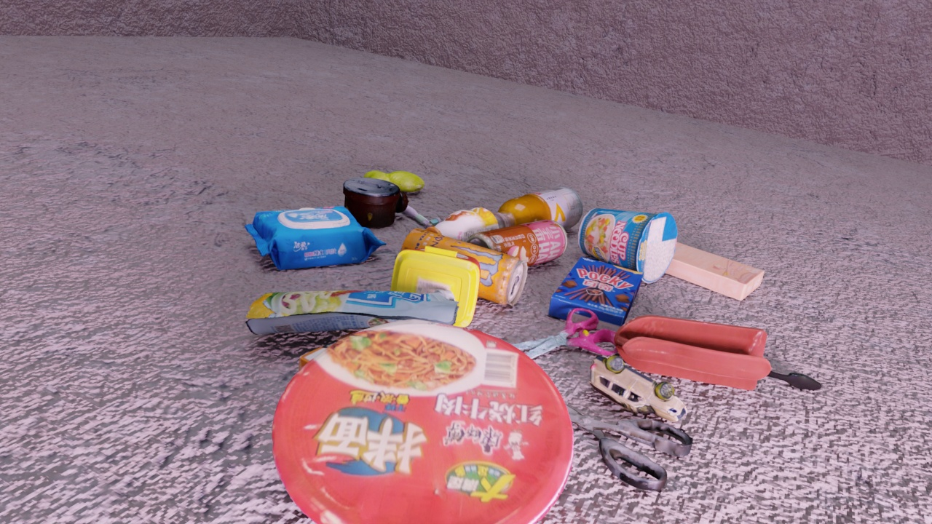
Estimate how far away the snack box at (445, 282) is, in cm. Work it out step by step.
Edge pixels: (395, 259), (477, 300)
True span parallel to the image plane ≈ 9.9 cm
Span in pixels = √((477 − 395)² + (300 − 259)²) = 92 px
Focal length ≈ 670 px
Distance = focal length × true span ÷ span in pixels = 670 × 9.9 ÷ 92 = 72.1 cm
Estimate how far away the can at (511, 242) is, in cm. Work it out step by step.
Edge pixels: (469, 242), (559, 224)
True span parallel to the image plane ≈ 12.1 cm
Span in pixels = √((559 − 469)² + (242 − 224)²) = 92 px
Distance = focal length × true span ÷ span in pixels = 670 × 12.1 ÷ 92 = 88.1 cm
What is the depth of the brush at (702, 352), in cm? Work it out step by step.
Edge pixels: (614, 342), (768, 360)
True span parallel to the image plane ≈ 15.5 cm
Span in pixels = √((768 − 614)² + (360 − 342)²) = 155 px
Distance = focal length × true span ÷ span in pixels = 670 × 15.5 ÷ 155 = 67.0 cm
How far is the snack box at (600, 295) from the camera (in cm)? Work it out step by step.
Edge pixels: (558, 286), (631, 307)
True span parallel to the image plane ≈ 9.2 cm
Span in pixels = √((631 − 558)² + (307 − 286)²) = 76 px
Distance = focal length × true span ÷ span in pixels = 670 × 9.2 ÷ 76 = 81.1 cm
